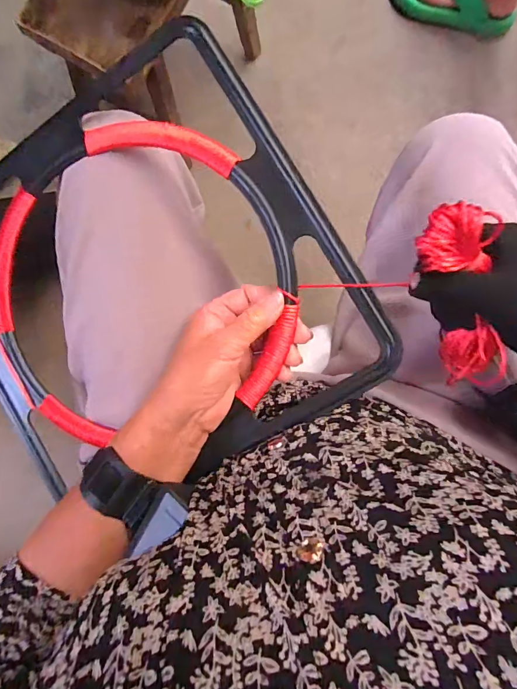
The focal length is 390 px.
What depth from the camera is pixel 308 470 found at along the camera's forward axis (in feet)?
0.804

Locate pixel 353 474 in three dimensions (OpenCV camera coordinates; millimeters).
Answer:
(55, 77, 236)

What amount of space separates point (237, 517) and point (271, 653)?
0.245 feet

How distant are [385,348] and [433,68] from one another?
31.89 inches

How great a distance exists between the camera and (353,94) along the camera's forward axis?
2.676 ft

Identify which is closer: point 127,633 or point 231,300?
point 127,633

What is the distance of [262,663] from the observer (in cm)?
15.5

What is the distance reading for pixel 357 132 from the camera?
812 millimetres

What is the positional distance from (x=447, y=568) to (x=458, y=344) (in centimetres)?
19.0

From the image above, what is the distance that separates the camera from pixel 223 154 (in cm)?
29.4

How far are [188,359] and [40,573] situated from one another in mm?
175

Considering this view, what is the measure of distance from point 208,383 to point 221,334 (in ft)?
0.121

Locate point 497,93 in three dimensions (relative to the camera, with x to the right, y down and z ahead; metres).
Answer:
(0.489, -0.518, 0.813)

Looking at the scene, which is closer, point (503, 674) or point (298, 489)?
point (503, 674)

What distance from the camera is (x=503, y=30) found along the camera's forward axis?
2.570 ft

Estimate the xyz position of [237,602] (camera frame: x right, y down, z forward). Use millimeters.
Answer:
(-10, 116, 178)

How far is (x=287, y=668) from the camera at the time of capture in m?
0.153

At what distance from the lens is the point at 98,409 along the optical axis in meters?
0.335

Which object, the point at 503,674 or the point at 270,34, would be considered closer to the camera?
the point at 503,674

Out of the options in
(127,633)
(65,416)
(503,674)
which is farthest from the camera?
(65,416)

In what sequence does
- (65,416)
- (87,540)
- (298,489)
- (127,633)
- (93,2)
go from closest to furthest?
(127,633), (298,489), (87,540), (65,416), (93,2)

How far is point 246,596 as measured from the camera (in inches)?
7.10

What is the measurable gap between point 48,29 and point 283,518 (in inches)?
26.23
